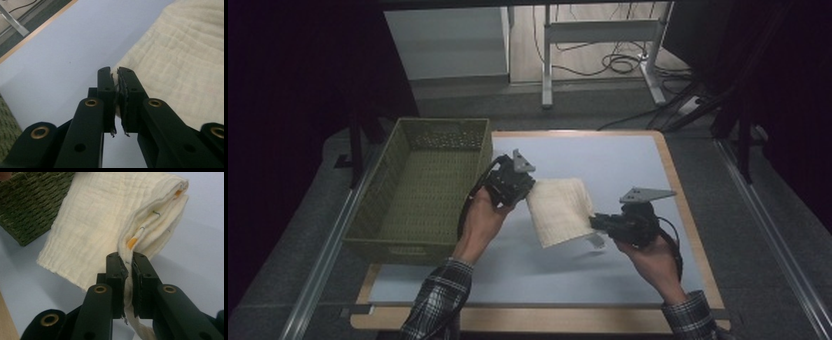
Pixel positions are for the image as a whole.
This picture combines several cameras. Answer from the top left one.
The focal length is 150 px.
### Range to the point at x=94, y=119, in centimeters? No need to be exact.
7 cm.

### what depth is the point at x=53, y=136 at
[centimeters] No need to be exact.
6 cm.

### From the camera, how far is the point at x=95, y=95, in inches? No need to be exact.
4 in.

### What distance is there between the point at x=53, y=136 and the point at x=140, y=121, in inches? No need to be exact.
2 in.

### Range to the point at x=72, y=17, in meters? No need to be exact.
0.34 m.

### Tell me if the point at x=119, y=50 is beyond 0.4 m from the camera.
No.

